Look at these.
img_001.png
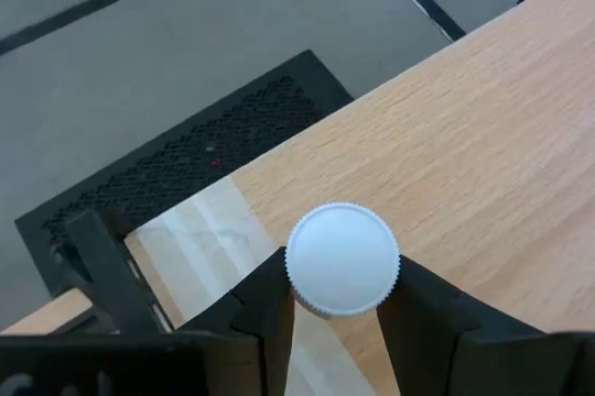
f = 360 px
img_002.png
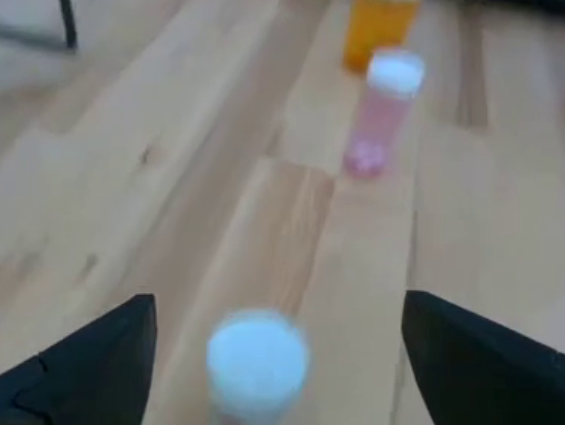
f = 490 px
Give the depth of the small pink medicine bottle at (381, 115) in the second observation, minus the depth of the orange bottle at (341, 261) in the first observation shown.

6.3 inches

